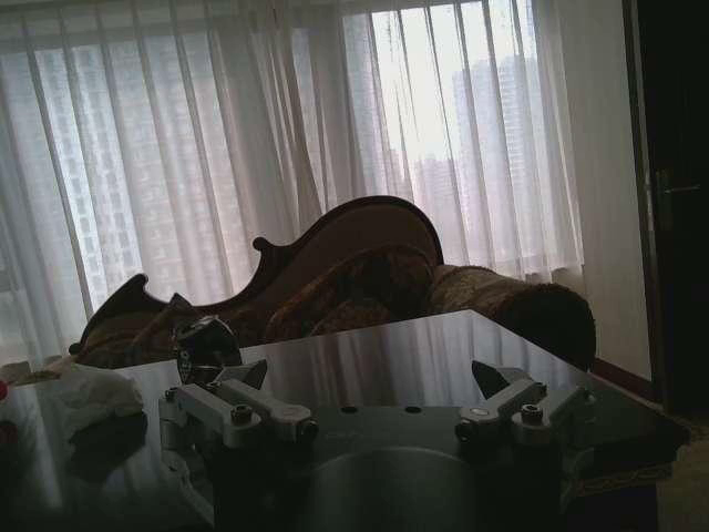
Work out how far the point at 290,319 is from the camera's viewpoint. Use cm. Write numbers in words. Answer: one hundred sixty-seven centimetres
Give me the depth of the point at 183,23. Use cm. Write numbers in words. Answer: two hundred thirty-five centimetres
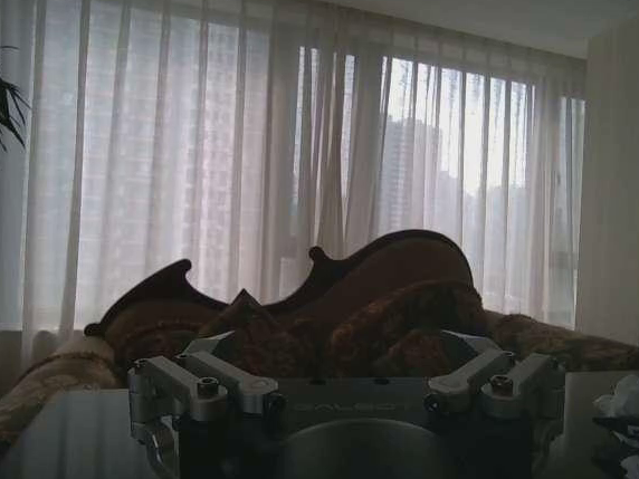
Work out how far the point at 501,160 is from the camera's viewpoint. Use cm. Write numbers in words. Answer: two hundred ninety centimetres
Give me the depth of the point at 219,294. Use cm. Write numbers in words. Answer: two hundred thirty-six centimetres
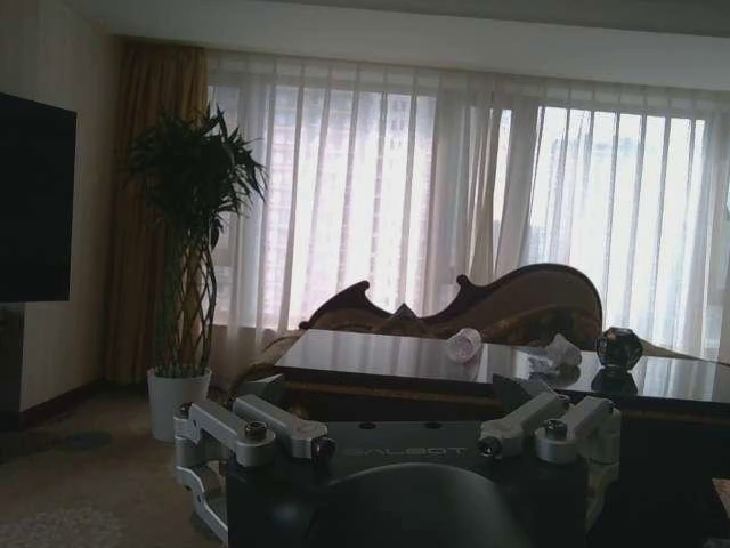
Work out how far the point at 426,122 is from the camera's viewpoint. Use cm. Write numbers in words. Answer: three hundred five centimetres
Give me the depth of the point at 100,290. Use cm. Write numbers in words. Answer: two hundred ninety centimetres
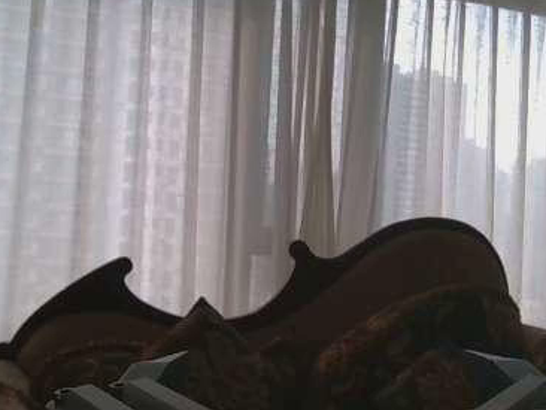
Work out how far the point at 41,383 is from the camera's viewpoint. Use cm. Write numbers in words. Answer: one hundred forty-four centimetres
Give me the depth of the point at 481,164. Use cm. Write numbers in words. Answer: two hundred seventy-seven centimetres
